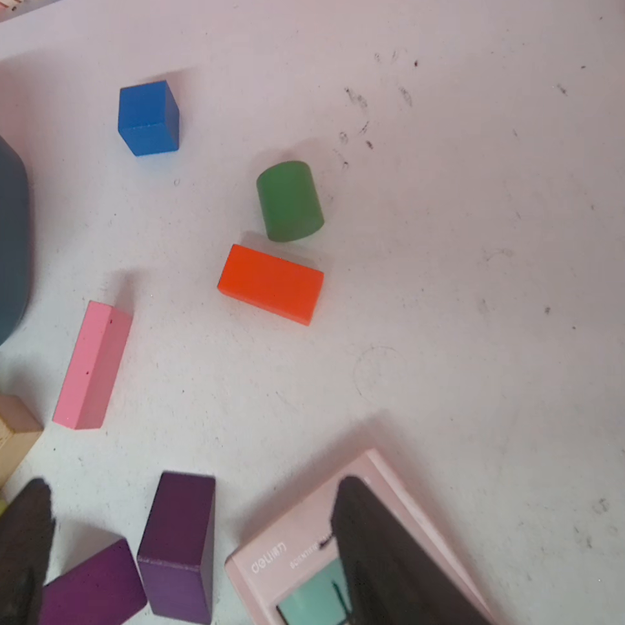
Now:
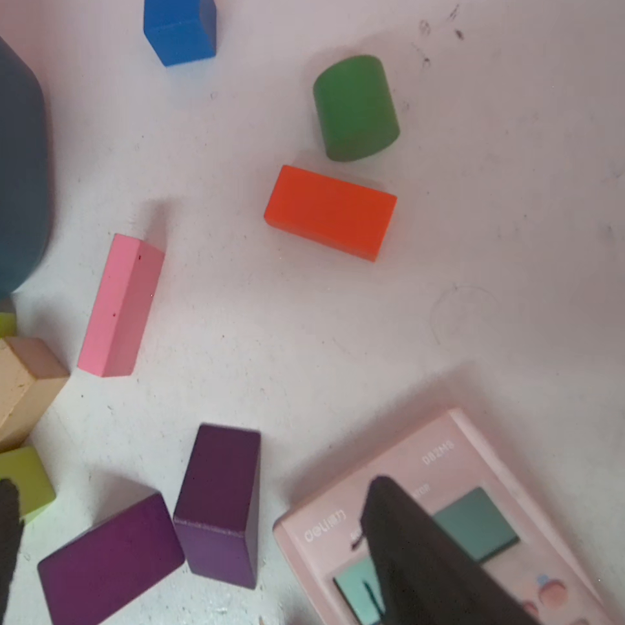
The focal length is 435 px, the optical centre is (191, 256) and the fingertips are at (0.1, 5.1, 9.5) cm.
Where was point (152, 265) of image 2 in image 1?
[122, 328]
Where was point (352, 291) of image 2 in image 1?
[291, 350]
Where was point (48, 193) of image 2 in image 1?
[28, 262]
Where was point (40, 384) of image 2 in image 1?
[16, 438]
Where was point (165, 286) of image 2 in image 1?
[133, 346]
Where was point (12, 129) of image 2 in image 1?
[2, 207]
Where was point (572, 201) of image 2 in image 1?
[456, 279]
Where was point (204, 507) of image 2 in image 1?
[165, 546]
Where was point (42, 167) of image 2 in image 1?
[25, 238]
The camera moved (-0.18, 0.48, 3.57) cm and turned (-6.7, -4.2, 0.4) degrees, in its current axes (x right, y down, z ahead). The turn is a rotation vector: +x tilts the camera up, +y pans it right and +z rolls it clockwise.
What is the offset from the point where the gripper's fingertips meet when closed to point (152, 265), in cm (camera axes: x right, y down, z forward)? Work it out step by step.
Match in image 1: (122, 328)
Lens distortion: small, but non-square pixels can throw off triangulation
Estimated depth ≈ 21.6 cm
Right of the camera = (x - centre x) · depth / focal length = (152 - 191) · 21.6 / 435 = -1.9 cm
Down from the camera = (y - centre y) · depth / focal length = (265 - 256) · 21.6 / 435 = 0.4 cm
From the fingertips = (right, down, depth) - fingertips = (-1.9, 0.4, 21.6) - (0.1, 5.1, 9.5) = (-2.0, -4.7, 12.1) cm
Between the fingers? no
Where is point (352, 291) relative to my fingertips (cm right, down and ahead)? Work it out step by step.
Match in image 1: (291, 350)
Lens distortion: small
Corrected for the turn = (291, 350) rotated by (6.7, 4.2, -0.4) degrees = (324, 298)
Shift in x = 324 - 352 = -28 px
Pixels from centre = 324 - 191 = 133 px
Depth = (focal length · move right - pixels from centre · move ahead) / shift = (435 · (-0.18) - 133 · 3.57) / (-28) = (-78.3 - 474.81) / (-28) = -553.11 / (-28) = 19.8 cm
Right of the camera = (x - centre x) · depth / focal length = (352 - 191) · 19.8 / 435 = 7.3 cm
Down from the camera = (y - centre y) · depth / focal length = (291 - 256) · 19.8 / 435 = 1.6 cm
From the fingertips = (right, down, depth) - fingertips = (7.3, 1.6, 19.8) - (0.1, 5.1, 9.5) = (7.2, -3.5, 10.3) cm
Between the fingers? no
